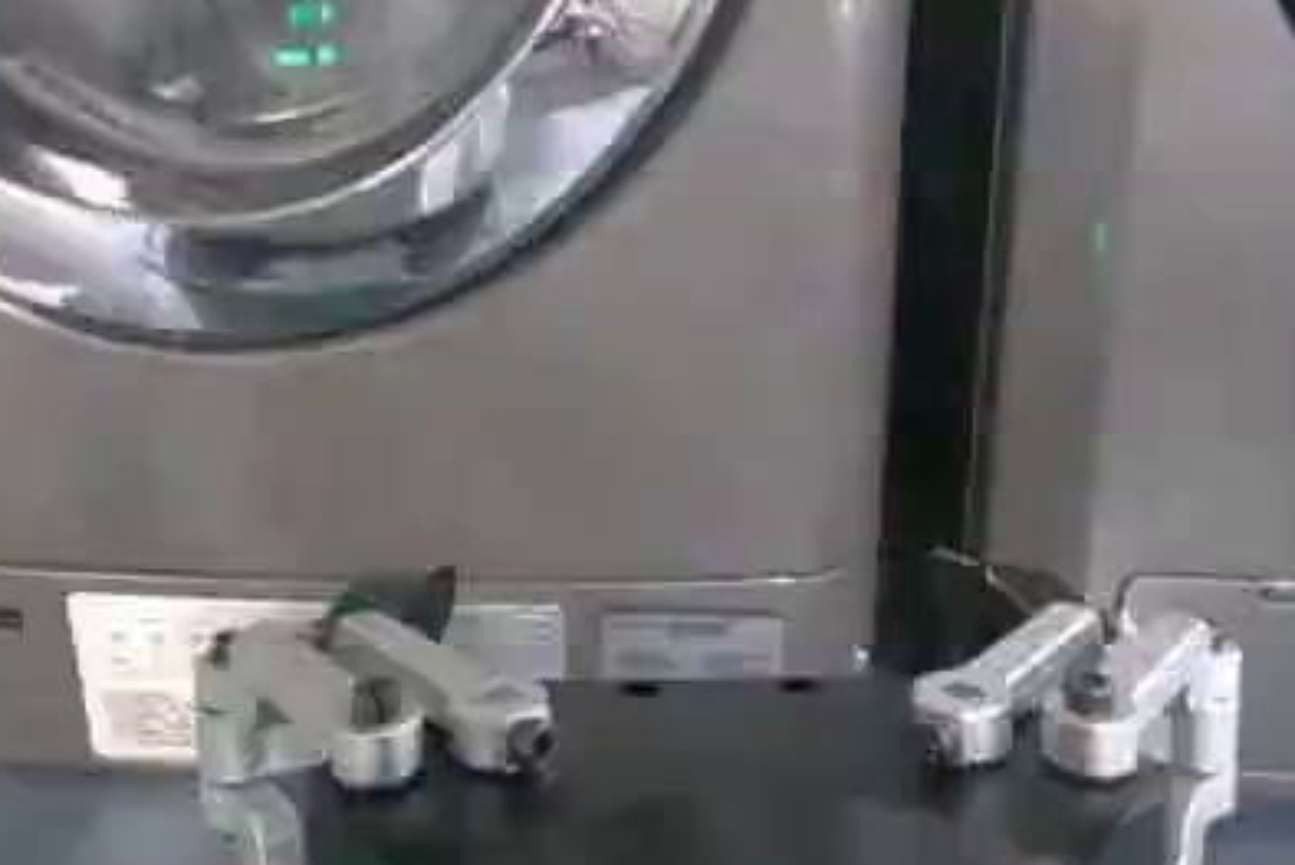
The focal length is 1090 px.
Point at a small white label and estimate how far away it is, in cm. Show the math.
Location: (655, 646)
Edges: (603, 646), (783, 646)
Size in the image = 783 - 603 = 180 px
Physical size ~ 9.9 cm
Distance from the camera = focal length * physical size / size in the image = 1090 * 9.9 / 180 = 60.0 cm
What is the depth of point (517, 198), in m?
0.538
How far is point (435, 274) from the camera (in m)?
0.551
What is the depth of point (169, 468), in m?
0.591
